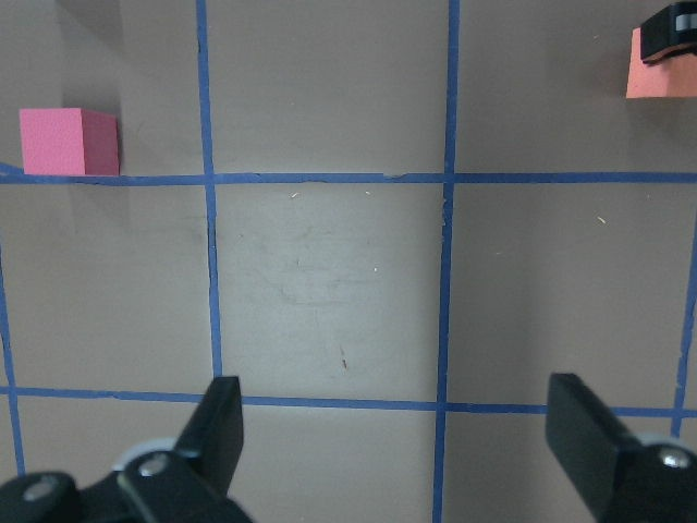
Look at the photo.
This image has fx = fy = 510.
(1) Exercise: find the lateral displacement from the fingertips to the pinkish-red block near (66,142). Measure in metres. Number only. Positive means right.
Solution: -0.283
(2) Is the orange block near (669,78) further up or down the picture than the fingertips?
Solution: up
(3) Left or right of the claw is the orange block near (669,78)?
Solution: right
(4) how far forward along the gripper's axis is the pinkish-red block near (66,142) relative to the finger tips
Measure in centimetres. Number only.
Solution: 32.0
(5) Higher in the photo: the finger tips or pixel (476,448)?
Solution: the finger tips
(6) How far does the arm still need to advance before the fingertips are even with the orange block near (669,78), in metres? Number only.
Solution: 0.300
